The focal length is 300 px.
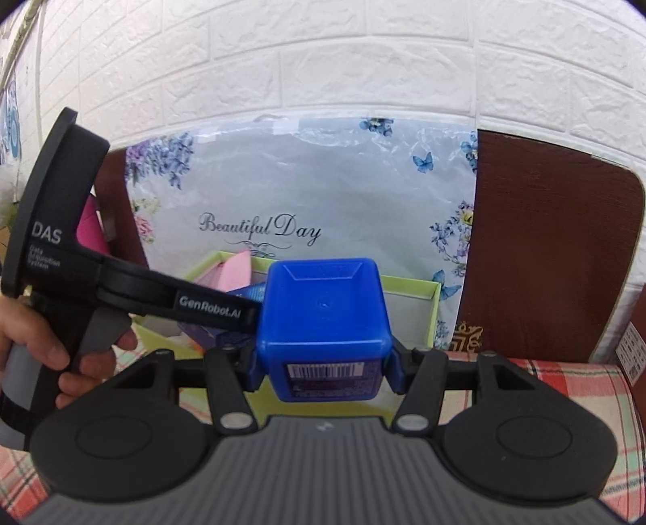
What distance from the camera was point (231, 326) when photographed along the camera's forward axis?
139 millimetres

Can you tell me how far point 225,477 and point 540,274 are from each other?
31.4 centimetres

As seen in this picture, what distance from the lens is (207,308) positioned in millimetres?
129

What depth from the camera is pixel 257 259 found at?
353 mm

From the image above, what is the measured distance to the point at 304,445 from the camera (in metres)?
0.049

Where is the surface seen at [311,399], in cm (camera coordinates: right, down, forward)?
(-0.5, 5.9, 12.0)

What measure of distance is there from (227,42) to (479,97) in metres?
0.284

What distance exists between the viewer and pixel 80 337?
117 mm

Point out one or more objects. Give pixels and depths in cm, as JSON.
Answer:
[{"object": "pink bottle", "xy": [91, 225], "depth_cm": 42.7}, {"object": "blue plastic box", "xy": [323, 318], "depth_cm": 11.0}, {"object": "brown headboard", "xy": [553, 250], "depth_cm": 23.1}]

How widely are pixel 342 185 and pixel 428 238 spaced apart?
9.7cm

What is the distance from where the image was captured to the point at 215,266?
0.371 metres

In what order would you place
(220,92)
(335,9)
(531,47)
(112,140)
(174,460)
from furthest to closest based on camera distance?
1. (112,140)
2. (220,92)
3. (335,9)
4. (531,47)
5. (174,460)

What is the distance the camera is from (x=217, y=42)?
0.274 metres

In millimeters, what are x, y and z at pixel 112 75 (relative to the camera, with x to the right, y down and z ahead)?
(-366, -322, 343)

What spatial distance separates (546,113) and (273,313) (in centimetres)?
29.3

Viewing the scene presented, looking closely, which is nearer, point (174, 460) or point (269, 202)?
point (174, 460)

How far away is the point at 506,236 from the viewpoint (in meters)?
0.246

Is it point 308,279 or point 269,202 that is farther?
point 269,202
